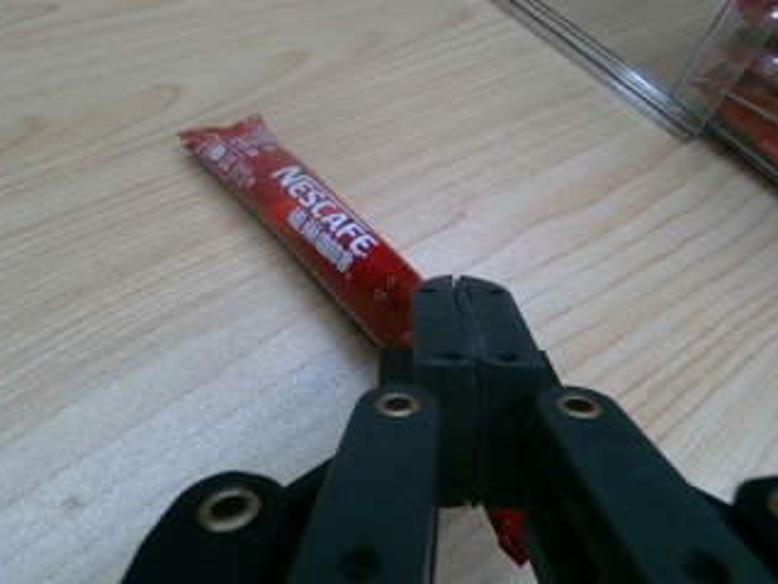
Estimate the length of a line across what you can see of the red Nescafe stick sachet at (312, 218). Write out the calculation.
Physical size ≈ 1.5 cm
Opposite edges: (287, 244), (334, 198)
Size in the image = √((334 - 287)² + (244 - 198)²) = 66 px
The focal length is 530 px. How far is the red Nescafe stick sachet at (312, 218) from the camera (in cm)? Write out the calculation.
Depth = focal length · physical size / size in the image = 530 · 1.5 / 66 = 12.0 cm
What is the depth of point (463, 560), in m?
0.099
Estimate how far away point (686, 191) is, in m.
0.187
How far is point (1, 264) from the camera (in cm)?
12.8
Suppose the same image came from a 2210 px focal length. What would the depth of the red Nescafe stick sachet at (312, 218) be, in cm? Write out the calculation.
Depth = focal length · physical size / size in the image = 2210 · 1.5 / 66 = 50.2 cm
